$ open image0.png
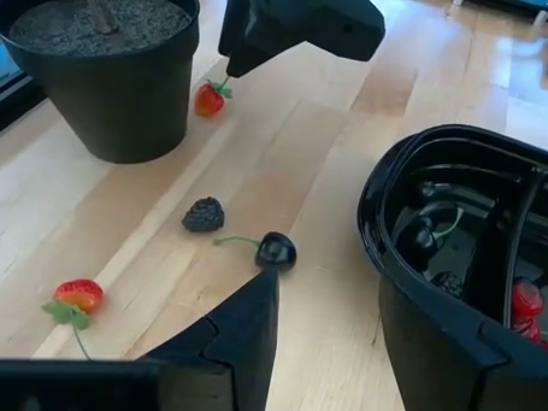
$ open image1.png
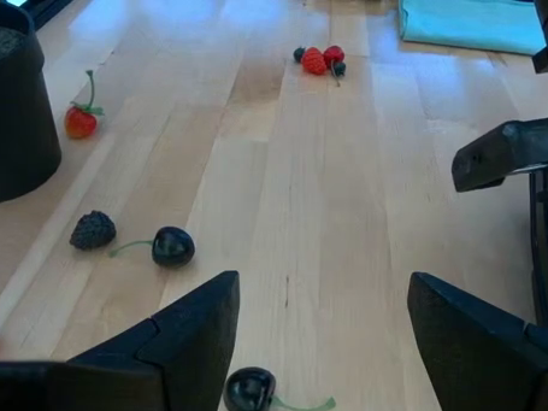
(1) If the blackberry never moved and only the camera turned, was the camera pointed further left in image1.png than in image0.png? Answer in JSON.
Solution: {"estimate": "no"}
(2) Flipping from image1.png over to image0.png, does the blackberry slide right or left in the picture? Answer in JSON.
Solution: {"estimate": "right"}
